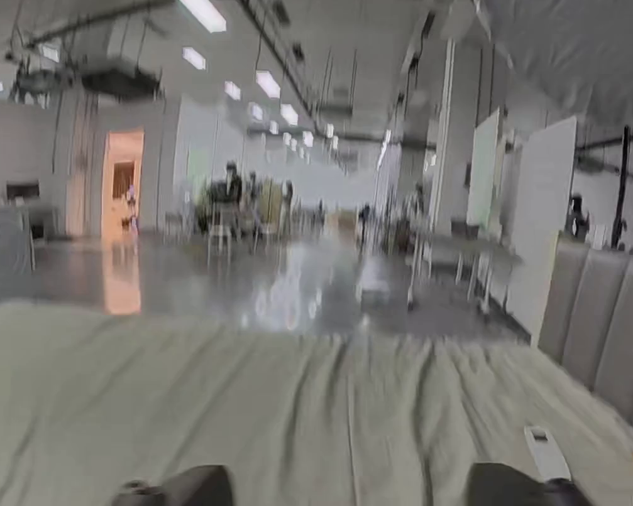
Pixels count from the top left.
distance camera to the surface at (x=615, y=282) (meters)	0.63
depth of the surface at (x=288, y=503) (meters)	0.37
estimated depth of the surface at (x=445, y=52) (meters)	6.01
relative depth the surface at (x=372, y=275) wrt the surface at (x=570, y=419) (meters)	4.12
the surface at (x=491, y=100) ↔ the surface at (x=462, y=261) distance (meters)	3.04
measured depth of the surface at (x=491, y=100) (meters)	5.40
viewer distance to the surface at (x=462, y=261) (meters)	4.73
